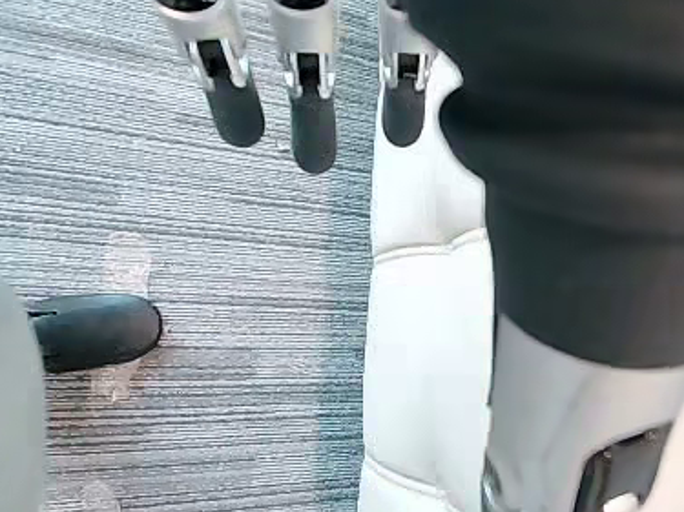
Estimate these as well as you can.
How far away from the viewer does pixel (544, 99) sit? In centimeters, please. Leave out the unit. 5.5
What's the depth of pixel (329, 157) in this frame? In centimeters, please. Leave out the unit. 19.2
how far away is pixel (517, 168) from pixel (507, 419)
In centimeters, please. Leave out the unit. 3.6
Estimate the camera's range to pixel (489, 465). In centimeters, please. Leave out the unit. 8.1
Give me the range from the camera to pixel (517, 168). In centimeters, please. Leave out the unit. 5.9
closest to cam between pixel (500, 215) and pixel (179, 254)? pixel (500, 215)
